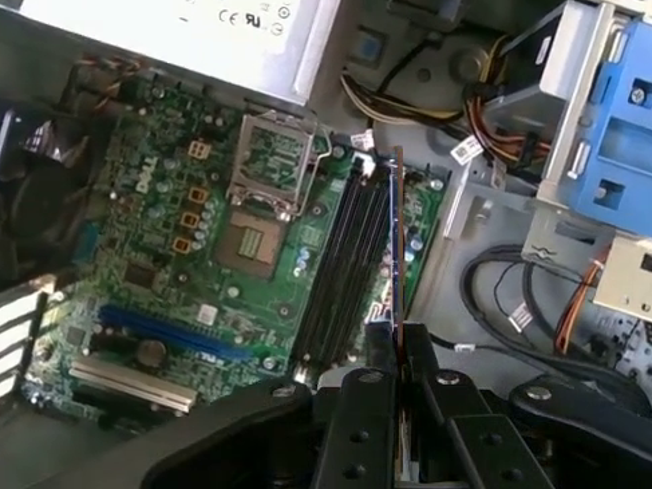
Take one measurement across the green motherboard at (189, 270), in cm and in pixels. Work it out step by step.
Real span ≈ 20.0 cm
Endpoints: (155, 377), (243, 109)
Span in the image = √((243 - 155)² + (377 - 109)²) = 282 px
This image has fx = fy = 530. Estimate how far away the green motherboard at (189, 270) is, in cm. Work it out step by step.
Distance from the camera = focal length · real span / span in the image = 530 · 20.0 / 282 = 37.6 cm
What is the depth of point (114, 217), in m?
0.37
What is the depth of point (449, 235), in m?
0.38
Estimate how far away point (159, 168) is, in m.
0.37
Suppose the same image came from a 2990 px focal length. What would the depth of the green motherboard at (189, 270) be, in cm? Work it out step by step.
Distance from the camera = focal length · real span / span in the image = 2990 · 20.0 / 282 = 212.1 cm
